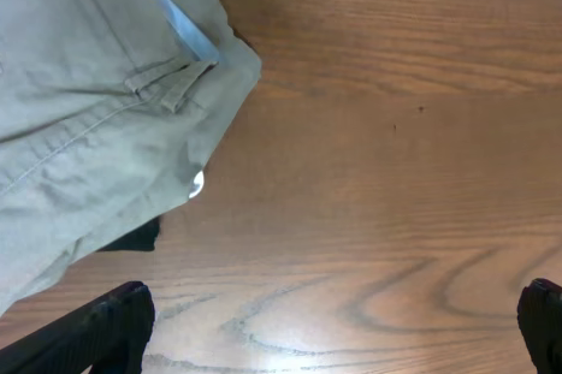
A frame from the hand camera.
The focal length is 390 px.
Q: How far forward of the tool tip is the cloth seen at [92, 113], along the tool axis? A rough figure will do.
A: about 15 centimetres
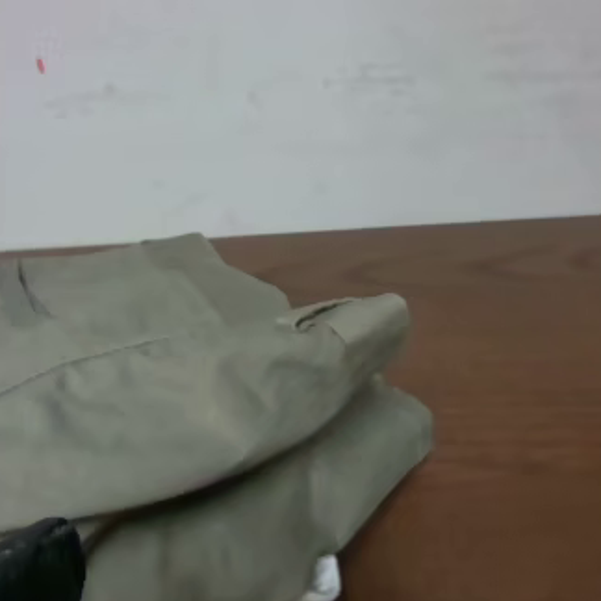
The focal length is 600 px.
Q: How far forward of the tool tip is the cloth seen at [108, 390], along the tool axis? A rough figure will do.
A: about 8 centimetres
